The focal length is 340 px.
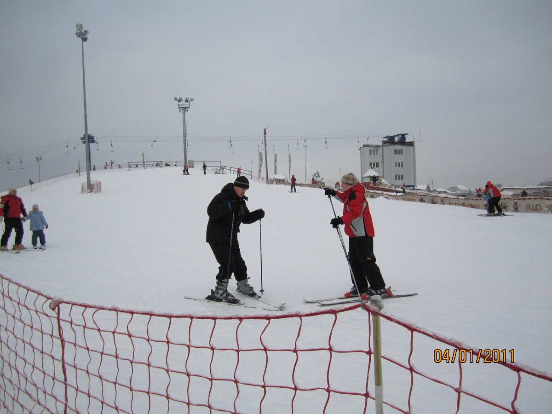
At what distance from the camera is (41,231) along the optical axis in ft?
33.7

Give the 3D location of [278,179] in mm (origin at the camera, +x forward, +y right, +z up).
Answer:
(43031, 265, 3558)

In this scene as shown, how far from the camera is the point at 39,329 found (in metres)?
4.17

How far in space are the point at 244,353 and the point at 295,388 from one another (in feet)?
4.57

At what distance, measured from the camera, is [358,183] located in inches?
201

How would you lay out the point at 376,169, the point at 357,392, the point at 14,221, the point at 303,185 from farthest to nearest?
the point at 376,169, the point at 303,185, the point at 14,221, the point at 357,392

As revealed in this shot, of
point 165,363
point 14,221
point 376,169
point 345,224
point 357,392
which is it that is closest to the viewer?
point 357,392

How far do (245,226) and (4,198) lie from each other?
25.0 feet

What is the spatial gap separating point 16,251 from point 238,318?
1028cm

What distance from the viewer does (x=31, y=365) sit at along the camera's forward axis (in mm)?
3334

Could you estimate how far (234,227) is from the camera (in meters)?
5.24

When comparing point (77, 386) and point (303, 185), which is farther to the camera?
point (303, 185)

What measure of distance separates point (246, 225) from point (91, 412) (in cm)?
1112

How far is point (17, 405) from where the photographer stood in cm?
282

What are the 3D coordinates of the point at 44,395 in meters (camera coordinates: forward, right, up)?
(2.83, -1.95, -1.59)

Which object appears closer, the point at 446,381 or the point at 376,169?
the point at 446,381

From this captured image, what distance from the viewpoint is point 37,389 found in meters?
2.89

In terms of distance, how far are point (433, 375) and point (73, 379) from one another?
10.4 ft

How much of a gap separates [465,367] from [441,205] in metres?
18.7

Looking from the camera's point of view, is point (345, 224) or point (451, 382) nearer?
point (451, 382)

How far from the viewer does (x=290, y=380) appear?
9.43 feet

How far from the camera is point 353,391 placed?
265 centimetres

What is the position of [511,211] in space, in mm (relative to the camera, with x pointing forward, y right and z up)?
(16703, 11676, -240)
